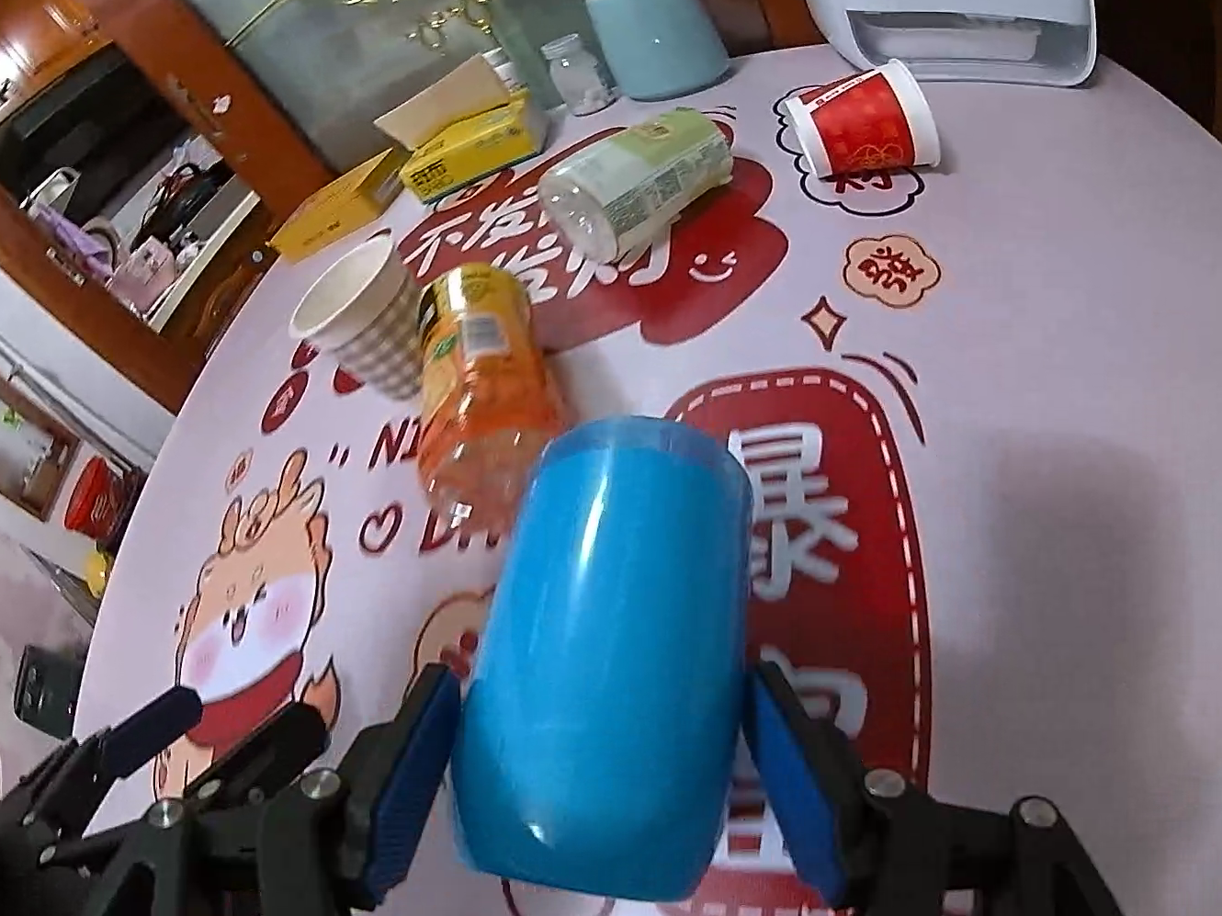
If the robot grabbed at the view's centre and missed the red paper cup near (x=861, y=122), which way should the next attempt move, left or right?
right
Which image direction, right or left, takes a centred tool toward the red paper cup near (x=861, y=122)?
right
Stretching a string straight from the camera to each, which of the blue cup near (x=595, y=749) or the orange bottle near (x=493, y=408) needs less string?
the blue cup
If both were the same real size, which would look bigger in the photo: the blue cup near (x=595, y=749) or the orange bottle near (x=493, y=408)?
the blue cup
